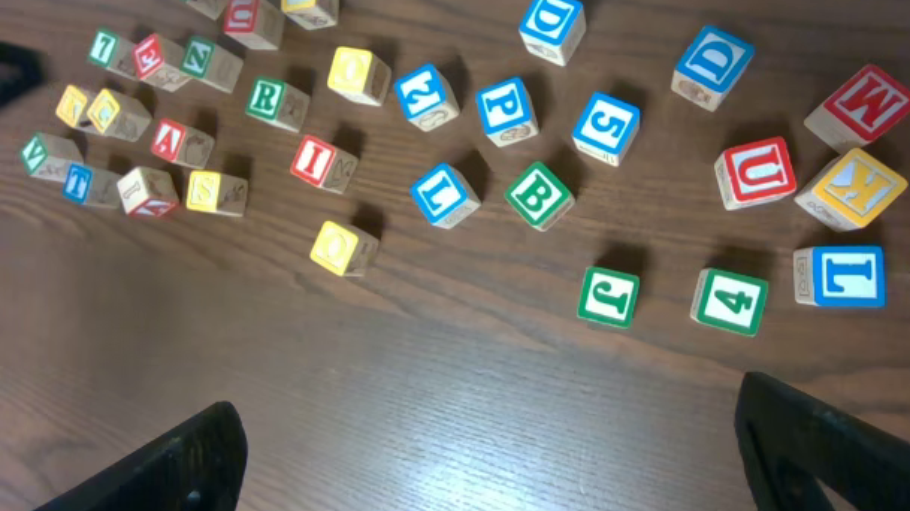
Nearer to the end effector: the green-framed cube at <608, 289> or the yellow block at <858, 187>?

green-framed cube

Calculate the tool-frame translation, excluding approach, that aligns the gripper with the blue-framed cube at <719, 56>. Answer in cm. Roughly is fine. Number only. Positive means left and up.

-13, 6

Still short of the blue-framed cube at <719, 56> after the jaws advance 10 centimetres straight ahead? True or false?

true

